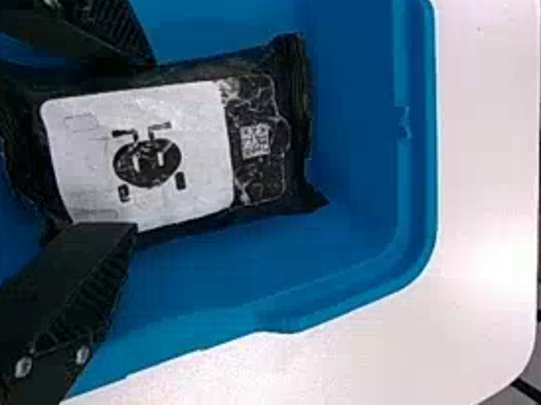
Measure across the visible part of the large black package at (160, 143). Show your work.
True size: about 12.3 cm
Edges: (5, 155), (308, 132)
Size in pixels = sqrt((308 - 5)^2 + (155 - 132)^2) = 304 px
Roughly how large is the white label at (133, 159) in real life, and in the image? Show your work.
True size: about 6.6 cm
Edges: (54, 170), (228, 148)
Size in pixels = sqrt((228 - 54)^2 + (170 - 148)^2) = 175 px
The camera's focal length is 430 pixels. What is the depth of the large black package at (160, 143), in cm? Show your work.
Depth = focal length * true size / size in pixels = 430 * 12.3 / 304 = 17.4 cm
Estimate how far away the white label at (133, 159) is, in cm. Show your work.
Depth = focal length * true size / size in pixels = 430 * 6.6 / 175 = 16.2 cm
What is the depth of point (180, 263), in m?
0.180
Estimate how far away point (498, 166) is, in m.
0.316
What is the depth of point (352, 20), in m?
0.188
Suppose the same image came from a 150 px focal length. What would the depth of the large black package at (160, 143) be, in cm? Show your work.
Depth = focal length * true size / size in pixels = 150 * 12.3 / 304 = 6.1 cm
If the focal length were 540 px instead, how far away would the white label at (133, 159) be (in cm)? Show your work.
Depth = focal length * true size / size in pixels = 540 * 6.6 / 175 = 20.4 cm
